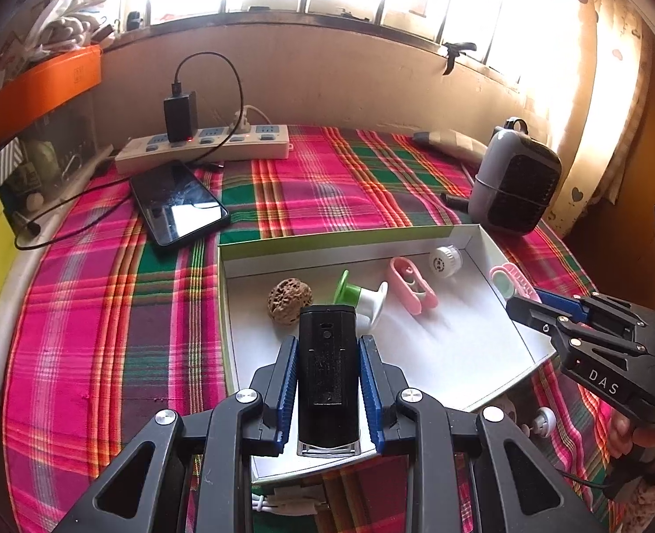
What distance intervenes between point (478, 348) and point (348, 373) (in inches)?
5.62

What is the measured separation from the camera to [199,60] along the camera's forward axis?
325 millimetres

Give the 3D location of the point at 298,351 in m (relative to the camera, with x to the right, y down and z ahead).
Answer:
(-0.012, 0.035, 0.108)

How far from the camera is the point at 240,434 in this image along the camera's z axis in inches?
2.35

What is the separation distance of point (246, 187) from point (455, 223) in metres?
0.246

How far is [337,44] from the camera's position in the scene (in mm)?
365

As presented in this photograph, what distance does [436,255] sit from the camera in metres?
0.222

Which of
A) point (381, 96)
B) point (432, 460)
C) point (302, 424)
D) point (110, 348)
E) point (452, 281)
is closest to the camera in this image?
point (432, 460)

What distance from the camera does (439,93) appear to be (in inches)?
18.13

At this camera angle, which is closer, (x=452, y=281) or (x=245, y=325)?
(x=245, y=325)

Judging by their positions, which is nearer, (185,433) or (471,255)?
(185,433)

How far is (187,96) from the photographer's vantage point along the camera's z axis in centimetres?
26.3

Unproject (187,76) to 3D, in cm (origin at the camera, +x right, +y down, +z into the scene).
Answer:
(-24.1, -33.1, 33.7)

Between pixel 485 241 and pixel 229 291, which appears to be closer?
pixel 229 291

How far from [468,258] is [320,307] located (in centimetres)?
20.4

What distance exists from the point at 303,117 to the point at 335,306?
0.456 meters

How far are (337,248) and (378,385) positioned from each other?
13.7 centimetres

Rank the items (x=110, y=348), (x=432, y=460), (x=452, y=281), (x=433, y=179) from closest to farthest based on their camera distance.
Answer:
(x=432, y=460) < (x=110, y=348) < (x=452, y=281) < (x=433, y=179)

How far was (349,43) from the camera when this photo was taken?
366 millimetres

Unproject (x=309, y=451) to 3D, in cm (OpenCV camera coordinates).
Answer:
(-0.7, 7.0, 8.6)

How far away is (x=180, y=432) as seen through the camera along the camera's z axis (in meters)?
0.059

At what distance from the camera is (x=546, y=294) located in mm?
154

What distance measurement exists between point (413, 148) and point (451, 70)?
212 mm
